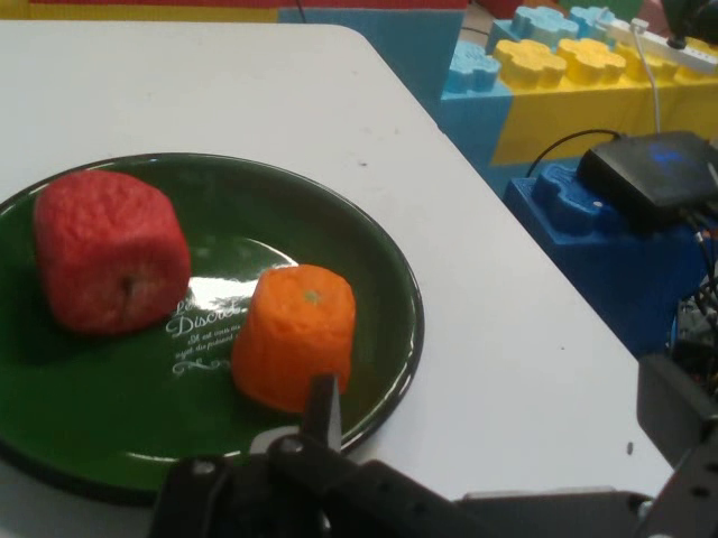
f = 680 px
farther item, the green plate seen at (282,206) vs the orange fruit seen at (297,334) ... the green plate
farther target (the black box seen at (656,168), the red fruit seen at (108,252)) ... the black box
the orange fruit seen at (297,334) grasp width ... 5.2 centimetres
straight-line distance the black box seen at (656,168) to the green plate seen at (282,206) ... 70.6 centimetres
